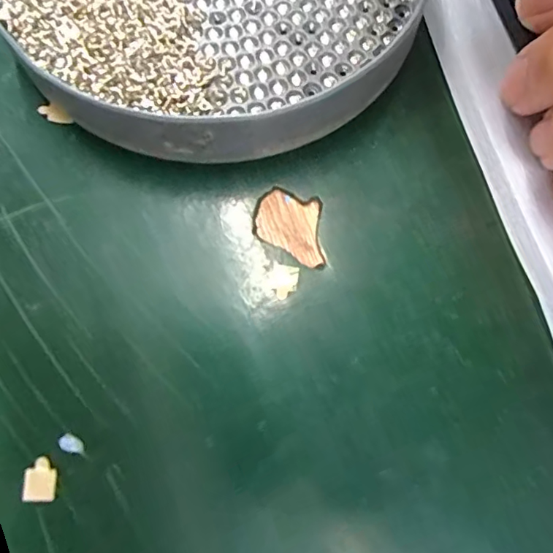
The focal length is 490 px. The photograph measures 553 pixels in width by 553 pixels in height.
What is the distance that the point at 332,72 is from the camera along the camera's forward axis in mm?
125

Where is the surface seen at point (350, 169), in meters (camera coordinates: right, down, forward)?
(0.019, -0.028, 0.126)

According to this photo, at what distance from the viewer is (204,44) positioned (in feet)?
0.418

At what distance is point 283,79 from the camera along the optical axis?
125 mm

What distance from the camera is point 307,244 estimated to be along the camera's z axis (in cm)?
12.2

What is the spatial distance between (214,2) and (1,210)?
0.250 feet

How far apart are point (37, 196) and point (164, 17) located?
0.056 metres

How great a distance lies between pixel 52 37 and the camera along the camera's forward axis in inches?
4.85

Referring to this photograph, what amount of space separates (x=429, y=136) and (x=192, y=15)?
6.9cm

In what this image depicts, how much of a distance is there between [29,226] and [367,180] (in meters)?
0.084

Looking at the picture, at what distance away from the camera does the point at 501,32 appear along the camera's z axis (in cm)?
13.5

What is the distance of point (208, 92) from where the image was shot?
123mm

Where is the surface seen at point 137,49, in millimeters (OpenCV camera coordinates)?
(-34, -57, 124)

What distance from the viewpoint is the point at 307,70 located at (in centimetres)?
12.6

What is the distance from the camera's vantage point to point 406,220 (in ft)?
0.395

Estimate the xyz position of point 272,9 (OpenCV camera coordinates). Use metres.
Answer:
(-0.001, -0.071, 0.131)

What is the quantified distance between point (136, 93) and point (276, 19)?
1.66 inches

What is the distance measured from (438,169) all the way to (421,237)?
0.020 metres
